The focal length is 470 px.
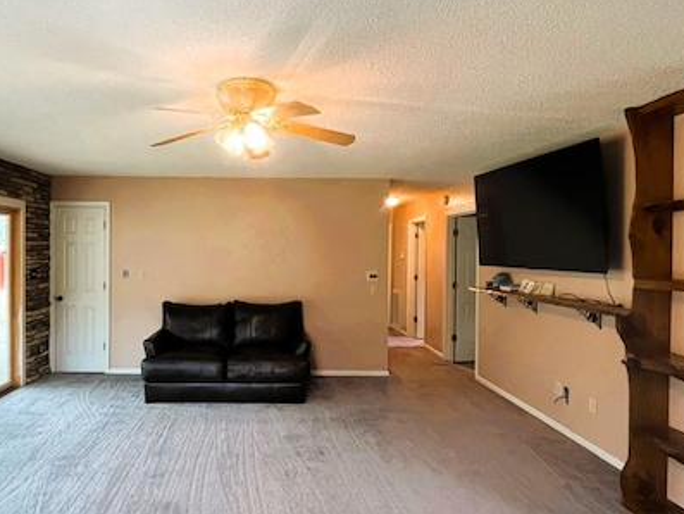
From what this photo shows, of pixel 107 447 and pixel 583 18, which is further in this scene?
pixel 107 447

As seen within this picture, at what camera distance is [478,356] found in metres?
5.69

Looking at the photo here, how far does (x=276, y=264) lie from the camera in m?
5.41

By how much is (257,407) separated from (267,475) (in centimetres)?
132

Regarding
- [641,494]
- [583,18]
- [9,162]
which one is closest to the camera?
[583,18]

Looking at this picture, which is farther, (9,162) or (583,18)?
(9,162)

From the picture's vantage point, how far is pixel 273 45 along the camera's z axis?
1957mm

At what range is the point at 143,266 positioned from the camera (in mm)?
5169

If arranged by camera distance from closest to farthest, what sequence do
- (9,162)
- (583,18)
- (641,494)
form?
(583,18) → (641,494) → (9,162)

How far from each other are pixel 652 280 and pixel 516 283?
6.39 feet

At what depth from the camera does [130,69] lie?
2.11m

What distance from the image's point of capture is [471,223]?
6.62 metres

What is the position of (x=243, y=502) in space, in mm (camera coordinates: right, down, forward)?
(-575, 1415, 2587)

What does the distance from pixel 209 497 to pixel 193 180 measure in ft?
11.9

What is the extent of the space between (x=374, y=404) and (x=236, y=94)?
3252 mm

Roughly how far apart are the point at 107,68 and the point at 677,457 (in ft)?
11.0

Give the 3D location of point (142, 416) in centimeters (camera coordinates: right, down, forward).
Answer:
(-176, 140, 382)

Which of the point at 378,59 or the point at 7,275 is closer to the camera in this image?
the point at 378,59

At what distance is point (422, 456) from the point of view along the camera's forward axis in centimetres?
341

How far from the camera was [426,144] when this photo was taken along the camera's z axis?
3842 mm

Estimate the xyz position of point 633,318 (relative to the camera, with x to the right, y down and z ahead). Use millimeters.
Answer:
(1626, 362, 2985)

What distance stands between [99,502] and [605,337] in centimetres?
356

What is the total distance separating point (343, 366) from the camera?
549cm
